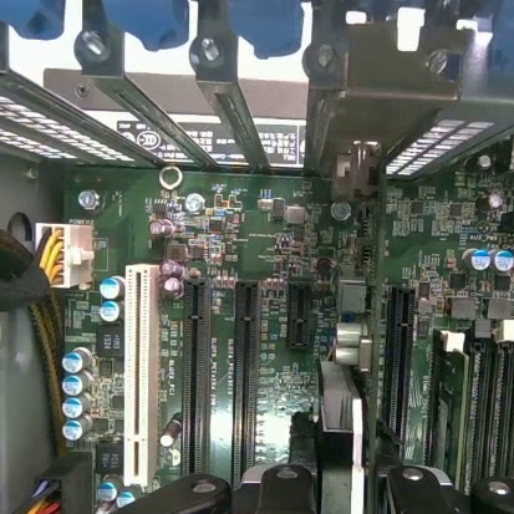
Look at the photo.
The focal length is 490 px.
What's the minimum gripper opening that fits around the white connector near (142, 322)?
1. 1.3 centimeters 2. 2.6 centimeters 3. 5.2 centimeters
1
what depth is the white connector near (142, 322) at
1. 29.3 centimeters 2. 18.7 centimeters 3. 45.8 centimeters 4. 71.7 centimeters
2
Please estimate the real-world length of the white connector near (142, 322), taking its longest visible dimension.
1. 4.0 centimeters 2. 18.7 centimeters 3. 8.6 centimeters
3
